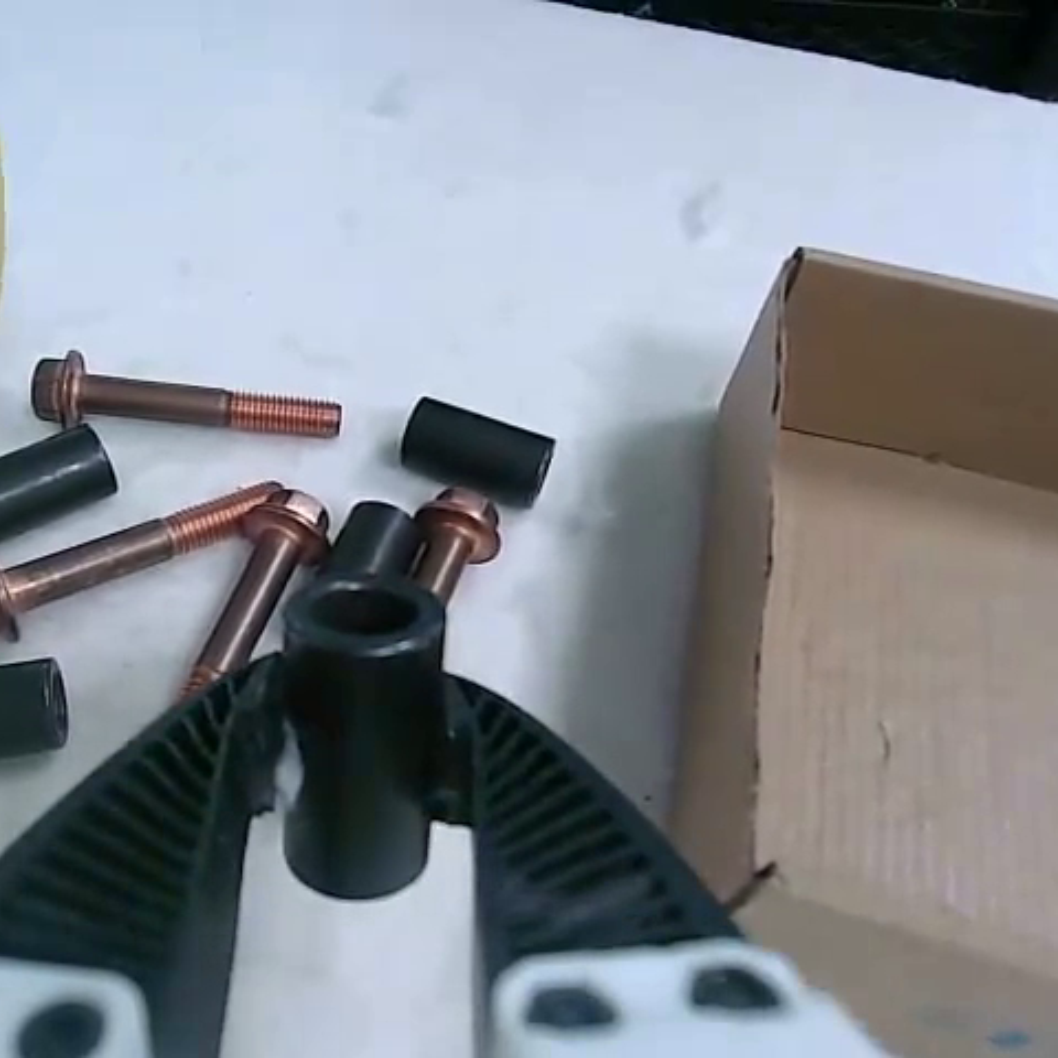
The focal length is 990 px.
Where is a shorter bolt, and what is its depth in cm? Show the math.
Location: (455, 519)
Opposite edges: (421, 508), (474, 564)
Size in pixels = sqrt((474 - 421)**2 + (564 - 508)**2) = 77 px
Physical size ~ 1.7 cm
Distance = focal length * physical size / size in pixels = 990 * 1.7 / 77 = 21.9 cm
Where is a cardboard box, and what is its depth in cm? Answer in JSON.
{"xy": [882, 754], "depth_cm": 20.0}
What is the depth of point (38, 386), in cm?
23.4
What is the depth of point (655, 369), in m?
0.264
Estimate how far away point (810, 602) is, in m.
0.221
